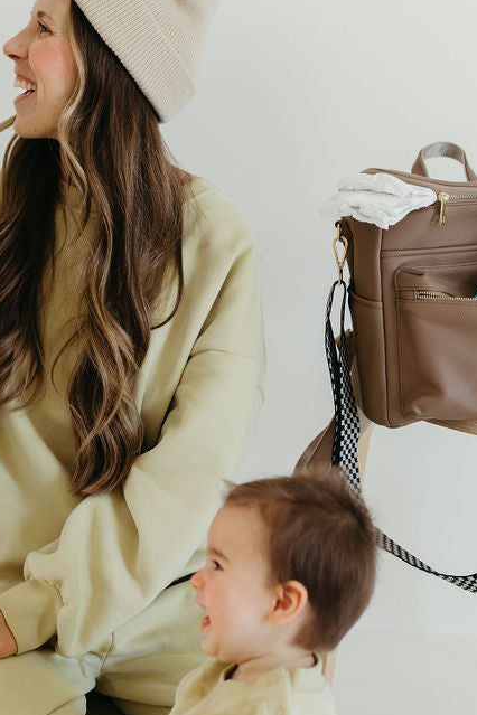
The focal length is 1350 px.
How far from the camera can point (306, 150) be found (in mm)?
2376

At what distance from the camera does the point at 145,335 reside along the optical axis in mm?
1870

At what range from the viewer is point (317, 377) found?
247cm

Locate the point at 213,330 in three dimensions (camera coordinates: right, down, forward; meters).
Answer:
(-0.04, -0.04, 1.87)

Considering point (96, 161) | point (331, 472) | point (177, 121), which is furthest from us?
point (177, 121)

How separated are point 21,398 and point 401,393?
54 centimetres

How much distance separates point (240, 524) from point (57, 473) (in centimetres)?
52

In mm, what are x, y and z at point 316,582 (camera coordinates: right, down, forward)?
(80, 233, 1433)

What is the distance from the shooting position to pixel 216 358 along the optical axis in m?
1.86

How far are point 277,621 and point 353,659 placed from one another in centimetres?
103

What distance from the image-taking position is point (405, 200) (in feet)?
6.08

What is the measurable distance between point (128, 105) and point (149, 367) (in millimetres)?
364

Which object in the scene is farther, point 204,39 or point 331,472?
point 204,39

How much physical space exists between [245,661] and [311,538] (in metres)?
0.17

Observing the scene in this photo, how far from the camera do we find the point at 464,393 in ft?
6.19

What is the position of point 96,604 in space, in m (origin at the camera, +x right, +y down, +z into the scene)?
(-0.19, 0.32, 1.79)

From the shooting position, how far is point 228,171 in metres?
2.38

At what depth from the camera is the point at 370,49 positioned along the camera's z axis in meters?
2.33

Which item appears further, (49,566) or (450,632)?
(450,632)

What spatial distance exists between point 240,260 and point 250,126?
53cm

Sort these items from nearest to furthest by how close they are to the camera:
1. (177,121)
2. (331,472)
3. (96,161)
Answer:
(331,472)
(96,161)
(177,121)

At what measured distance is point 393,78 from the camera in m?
2.34

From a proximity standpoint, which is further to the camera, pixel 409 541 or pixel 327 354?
pixel 409 541
